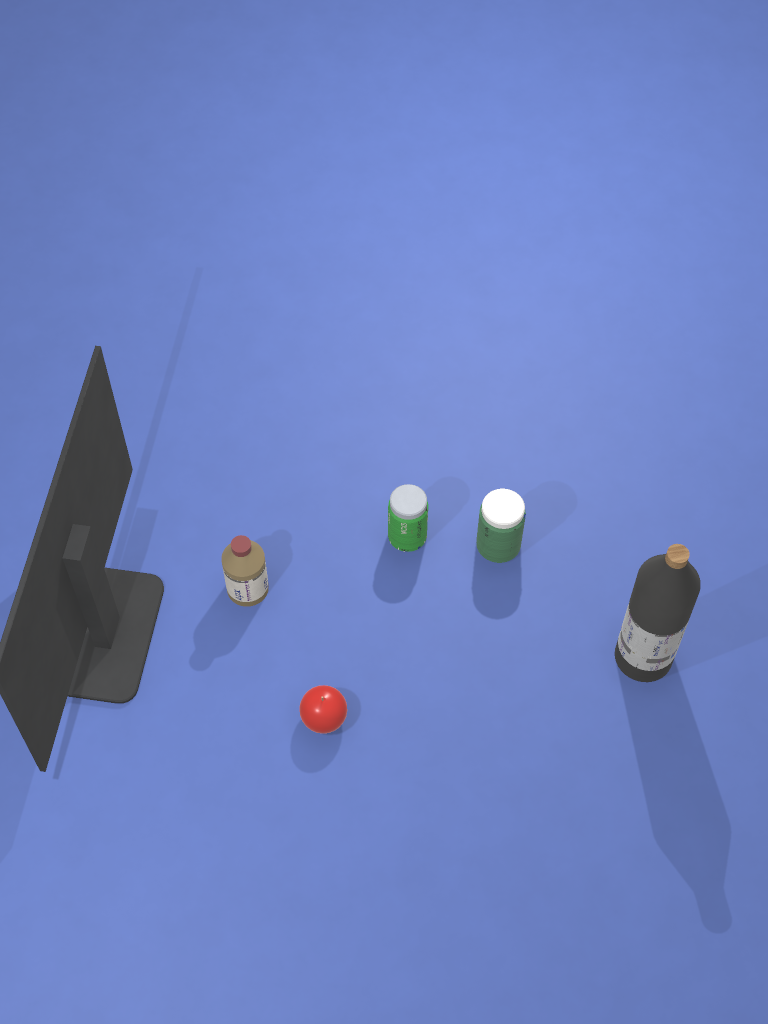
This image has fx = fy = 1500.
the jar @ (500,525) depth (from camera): 2.25 m
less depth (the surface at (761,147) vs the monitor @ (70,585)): the monitor @ (70,585)
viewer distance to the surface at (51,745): 2.10 m
